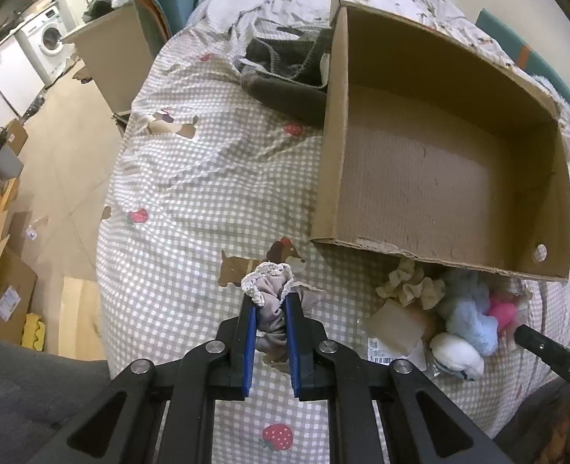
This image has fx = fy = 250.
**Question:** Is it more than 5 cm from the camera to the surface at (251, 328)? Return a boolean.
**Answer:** true

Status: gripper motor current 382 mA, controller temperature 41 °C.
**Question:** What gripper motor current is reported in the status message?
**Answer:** The reported gripper motor current is 382 mA.

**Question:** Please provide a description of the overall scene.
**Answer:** A black gripper is positioned above a surface covered with a pale patterned cloth, with a bunched piece of fabric at its fingertips. A large open brown box stands at the upper right, and several small bunched items lie beside it. A floor with cardboard boxes and a white front-loading washing machine can be seen on the left.

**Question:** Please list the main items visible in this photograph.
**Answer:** Open box, patterned cloth, bunched fabric items, dark grey fabric, black gripper fingers, cardboard boxes, washing machine.

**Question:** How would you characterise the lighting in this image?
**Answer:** The scene is evenly and brightly lit, with only soft shadows.

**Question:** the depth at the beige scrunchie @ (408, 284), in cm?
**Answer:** 16 cm

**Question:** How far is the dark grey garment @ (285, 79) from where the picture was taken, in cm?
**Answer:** 23 cm

